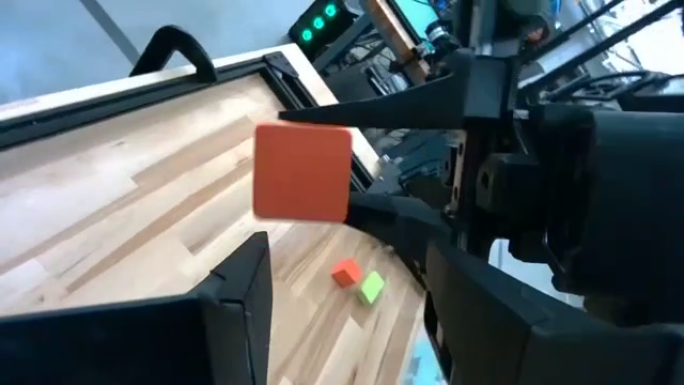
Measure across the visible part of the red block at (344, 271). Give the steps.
True size ≈ 4.1 cm
Edge pixels: (338, 263), (354, 283)
Size in pixels = √((354 - 338)² + (283 - 263)²) = 26 px
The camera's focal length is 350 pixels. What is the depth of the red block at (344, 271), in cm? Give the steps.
Distance = focal length · true size / size in pixels = 350 · 4.1 / 26 = 55.2 cm
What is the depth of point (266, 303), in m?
0.085
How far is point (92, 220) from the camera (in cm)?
34.5
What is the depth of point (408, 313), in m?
0.655
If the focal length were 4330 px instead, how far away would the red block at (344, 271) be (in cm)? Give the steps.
Distance = focal length · true size / size in pixels = 4330 · 4.1 / 26 = 682.8 cm
